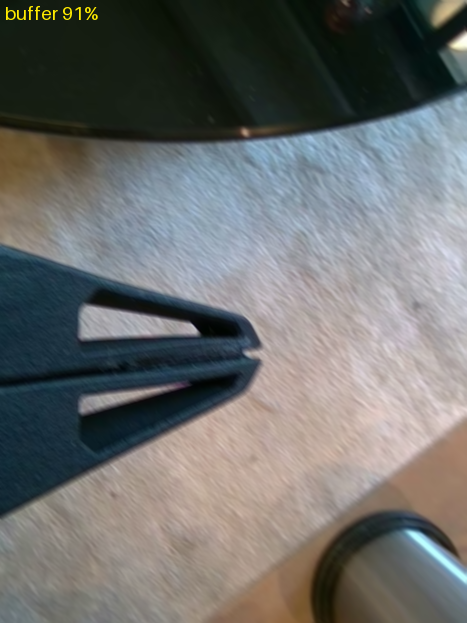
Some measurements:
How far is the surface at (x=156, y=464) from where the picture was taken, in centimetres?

70.6 centimetres

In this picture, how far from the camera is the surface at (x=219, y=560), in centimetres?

72.9 centimetres

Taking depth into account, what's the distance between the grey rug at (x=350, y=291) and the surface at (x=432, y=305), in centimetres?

13.3 centimetres

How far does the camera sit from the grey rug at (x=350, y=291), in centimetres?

76.1 centimetres

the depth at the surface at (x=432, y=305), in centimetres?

79.2 centimetres

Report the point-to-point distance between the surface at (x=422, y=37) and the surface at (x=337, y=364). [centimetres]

52.2 centimetres

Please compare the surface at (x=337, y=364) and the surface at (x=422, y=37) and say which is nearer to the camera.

The surface at (x=422, y=37)

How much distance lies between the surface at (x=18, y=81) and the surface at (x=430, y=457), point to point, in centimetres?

75.9 centimetres

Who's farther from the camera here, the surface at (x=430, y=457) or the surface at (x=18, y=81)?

The surface at (x=430, y=457)

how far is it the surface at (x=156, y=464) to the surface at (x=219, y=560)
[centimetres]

16.3 centimetres

